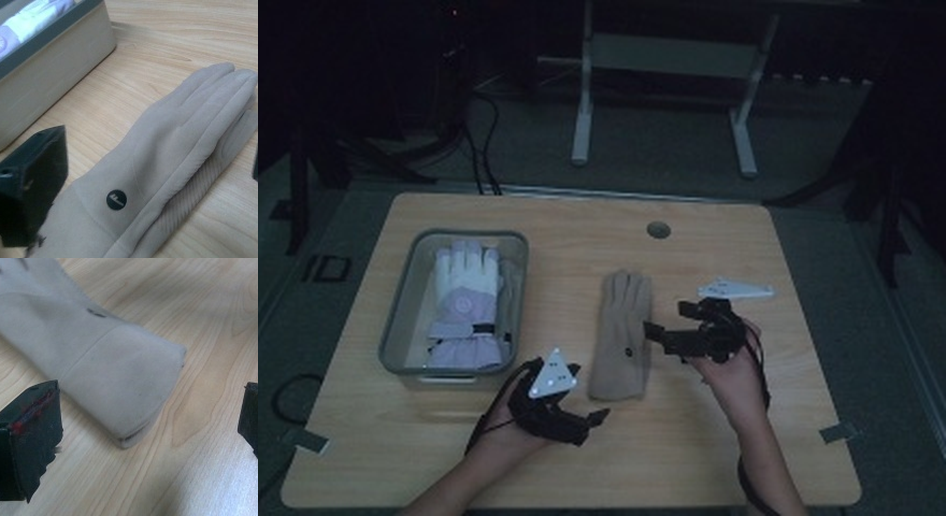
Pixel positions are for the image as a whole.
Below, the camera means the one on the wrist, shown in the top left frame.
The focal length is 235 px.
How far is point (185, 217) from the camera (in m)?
0.18
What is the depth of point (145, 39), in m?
0.36
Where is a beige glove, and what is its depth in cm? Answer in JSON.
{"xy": [162, 166], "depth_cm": 18.3}
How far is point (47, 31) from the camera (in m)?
0.26
